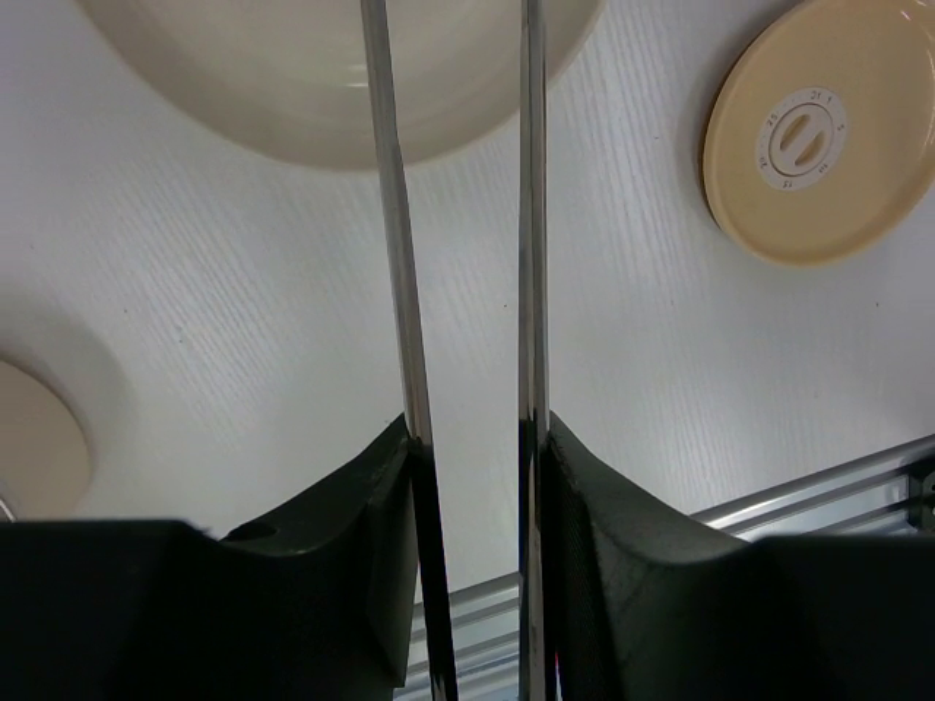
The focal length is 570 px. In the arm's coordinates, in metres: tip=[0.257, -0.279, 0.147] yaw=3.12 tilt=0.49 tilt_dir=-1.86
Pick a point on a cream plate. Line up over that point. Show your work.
Cream plate: pixel (271, 72)
Going straight down, the gripper lands at: (442, 283)
Gap right in the image ≈ -0.065 m
Gap up in the image ≈ 0.091 m
Image right, in the arm's axes = (cos(yaw), sin(yaw)) = (cos(3.12), sin(3.12)) = (-1.000, 0.022)
Image up, in the arm's axes = (-sin(yaw), cos(yaw)) = (-0.022, -1.000)
Move = gap right · image right + gap up · image up = -0.065 · (-1.000, 0.022) + 0.091 · (-0.022, -1.000) = (0.063, -0.092) m
Goal = tip + move = (0.257, -0.279) + (0.063, -0.092) = (0.320, -0.371) m
Distance to move = √(0.063² + (-0.092)²) = 0.112 m
Lined up to begin with (within 0.02 m)? 0.112 ≥ 0.02, so no
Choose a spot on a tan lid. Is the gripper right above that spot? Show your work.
Tan lid: pixel (820, 145)
Going straight down, the gripper lands at: (442, 283)
Gap right in the image ≈ 0.168 m
Gap up in the image ≈ 0.061 m
Image right, in the arm's axes = (cos(yaw), sin(yaw)) = (cos(3.12), sin(3.12)) = (-1.000, 0.022)
Image up, in the arm's axes = (-sin(yaw), cos(yaw)) = (-0.022, -1.000)
Move = gap right · image right + gap up · image up = 0.168 · (-1.000, 0.022) + 0.061 · (-0.022, -1.000) = (-0.169, -0.057) m
Goal = tip + move = (0.257, -0.279) + (-0.169, -0.057) = (0.088, -0.336) m
Distance to move = √((-0.169)² + (-0.057)²) = 0.178 m
Lined up (within 0.02 m)? 0.178 ≥ 0.02, so no
